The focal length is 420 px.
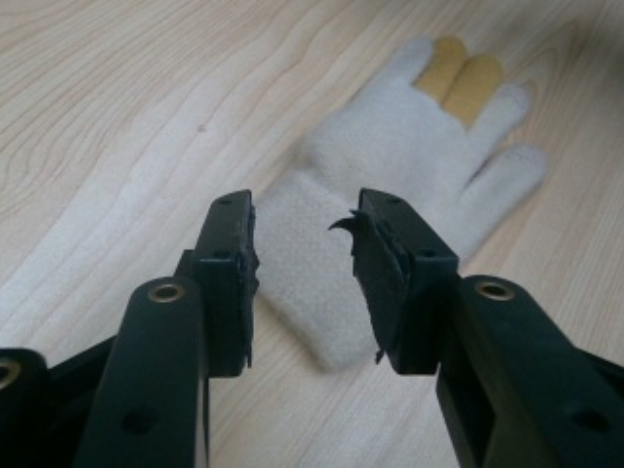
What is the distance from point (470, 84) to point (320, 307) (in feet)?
0.50

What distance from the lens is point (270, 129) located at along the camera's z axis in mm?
210

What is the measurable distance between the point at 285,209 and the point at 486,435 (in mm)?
125

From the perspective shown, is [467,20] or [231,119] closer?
[231,119]

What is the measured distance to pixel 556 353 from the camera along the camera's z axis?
64mm

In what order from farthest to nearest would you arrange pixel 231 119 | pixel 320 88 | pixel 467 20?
1. pixel 467 20
2. pixel 320 88
3. pixel 231 119

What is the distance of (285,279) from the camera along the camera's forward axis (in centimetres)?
16.9

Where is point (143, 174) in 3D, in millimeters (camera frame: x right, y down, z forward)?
(-76, -27, 184)

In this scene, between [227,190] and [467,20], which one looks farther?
[467,20]

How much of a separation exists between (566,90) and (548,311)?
0.480 ft

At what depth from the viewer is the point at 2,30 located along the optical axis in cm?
19.7

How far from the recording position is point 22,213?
6.47 inches

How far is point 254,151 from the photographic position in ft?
0.66

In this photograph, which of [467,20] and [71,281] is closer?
[71,281]

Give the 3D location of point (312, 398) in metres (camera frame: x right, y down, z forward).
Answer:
(0.000, 0.063, 0.163)

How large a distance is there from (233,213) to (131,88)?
14.4cm

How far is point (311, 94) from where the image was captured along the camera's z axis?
0.23 m

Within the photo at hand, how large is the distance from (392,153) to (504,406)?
0.15 m

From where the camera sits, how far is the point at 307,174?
18.6 centimetres

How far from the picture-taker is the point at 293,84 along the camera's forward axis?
8.84 inches

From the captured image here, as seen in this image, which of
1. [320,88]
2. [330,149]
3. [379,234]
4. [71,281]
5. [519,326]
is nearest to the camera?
[519,326]

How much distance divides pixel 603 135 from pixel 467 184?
0.345 ft

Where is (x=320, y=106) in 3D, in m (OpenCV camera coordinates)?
(0.004, -0.067, 0.223)
